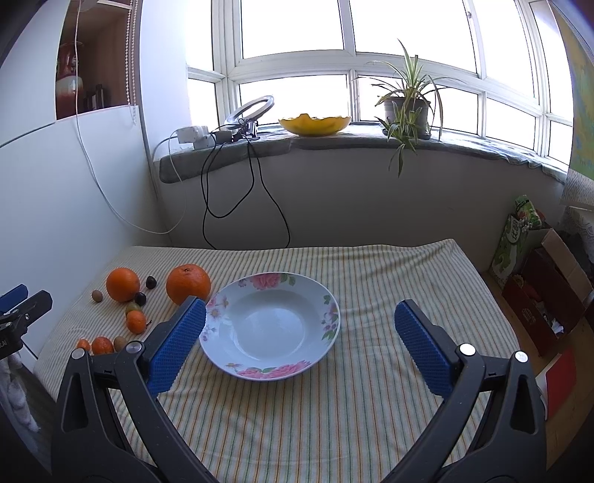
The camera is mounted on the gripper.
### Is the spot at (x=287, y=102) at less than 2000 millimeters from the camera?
Yes

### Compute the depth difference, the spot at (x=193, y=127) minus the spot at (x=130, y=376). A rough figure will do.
About 509 millimeters

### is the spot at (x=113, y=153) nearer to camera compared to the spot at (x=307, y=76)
Yes

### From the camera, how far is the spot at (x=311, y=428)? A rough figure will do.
About 165 millimeters

